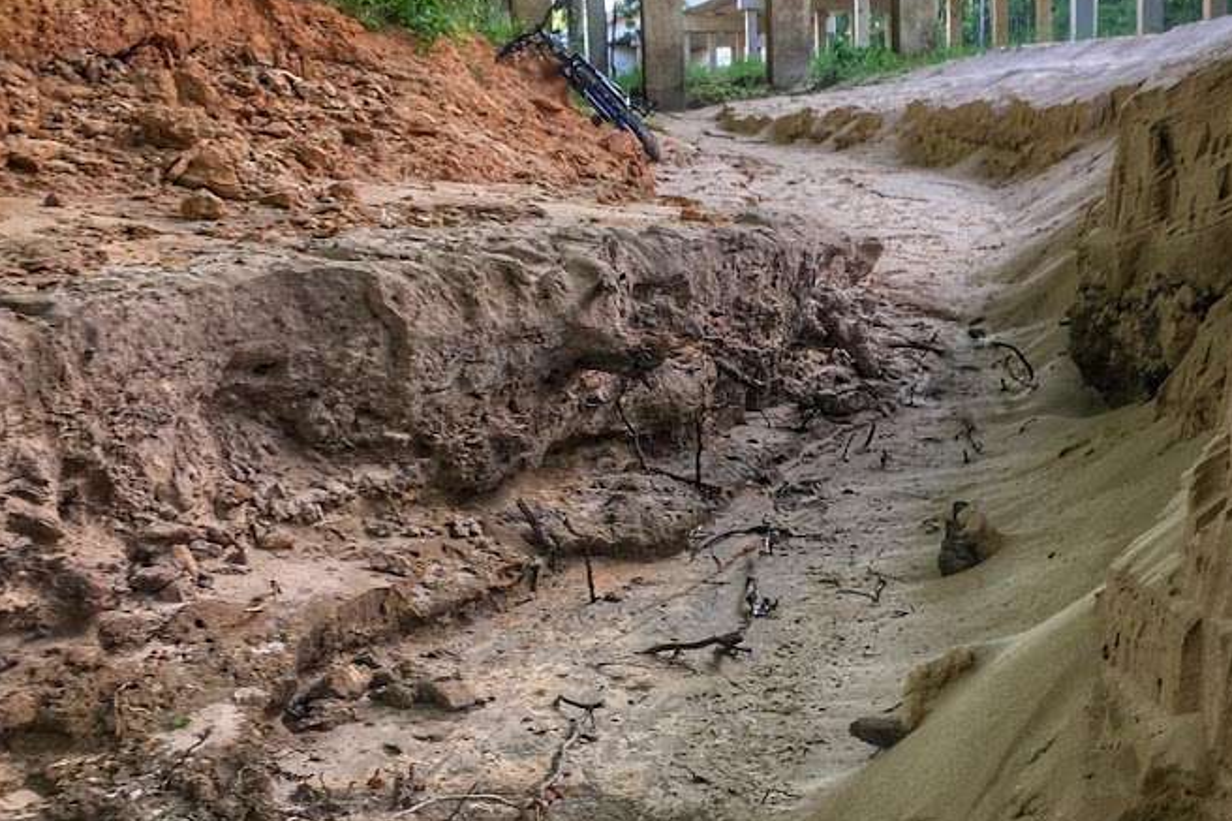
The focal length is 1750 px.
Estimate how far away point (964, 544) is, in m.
6.957
